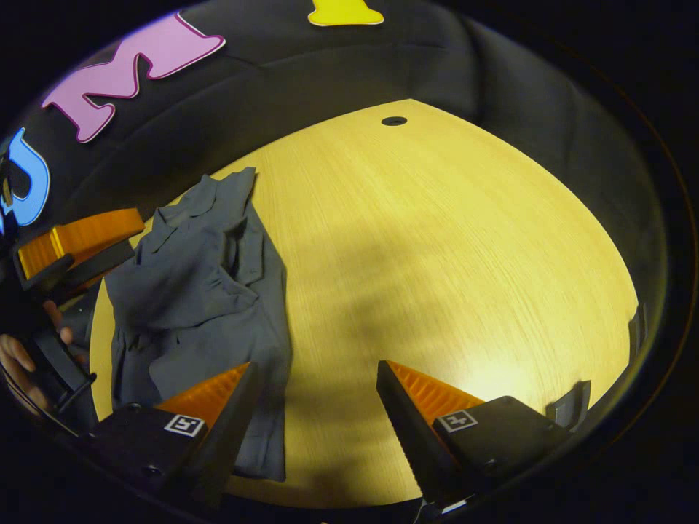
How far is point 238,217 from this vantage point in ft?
1.084

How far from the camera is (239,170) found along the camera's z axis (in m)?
0.457

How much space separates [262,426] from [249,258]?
22.3 cm

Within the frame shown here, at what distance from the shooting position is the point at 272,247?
11.44 inches

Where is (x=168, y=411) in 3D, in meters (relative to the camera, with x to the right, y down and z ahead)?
(-0.069, 0.070, 0.053)

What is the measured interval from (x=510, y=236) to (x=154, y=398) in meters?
0.531

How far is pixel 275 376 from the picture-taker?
0.647 feet

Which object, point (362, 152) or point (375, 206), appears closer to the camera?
point (375, 206)

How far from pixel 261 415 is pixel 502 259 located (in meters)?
0.303

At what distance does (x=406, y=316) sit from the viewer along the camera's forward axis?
0.683ft

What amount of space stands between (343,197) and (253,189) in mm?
196

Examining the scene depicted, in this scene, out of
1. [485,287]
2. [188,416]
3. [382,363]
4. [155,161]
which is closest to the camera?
[188,416]

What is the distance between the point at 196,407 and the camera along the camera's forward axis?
6.9 centimetres

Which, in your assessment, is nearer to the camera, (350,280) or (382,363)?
(382,363)

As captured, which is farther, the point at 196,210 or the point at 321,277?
the point at 196,210

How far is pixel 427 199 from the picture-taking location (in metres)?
0.274

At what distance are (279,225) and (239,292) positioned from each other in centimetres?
13.3

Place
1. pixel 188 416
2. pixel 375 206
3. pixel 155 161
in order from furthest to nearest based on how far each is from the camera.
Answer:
pixel 155 161
pixel 375 206
pixel 188 416

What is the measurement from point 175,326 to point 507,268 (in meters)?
0.412

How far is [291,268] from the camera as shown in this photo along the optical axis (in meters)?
0.273

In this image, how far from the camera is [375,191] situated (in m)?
0.303

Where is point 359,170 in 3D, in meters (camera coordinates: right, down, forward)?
(0.019, -0.160, 0.338)

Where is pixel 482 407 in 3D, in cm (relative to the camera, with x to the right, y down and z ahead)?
(6.0, 6.7, 6.9)
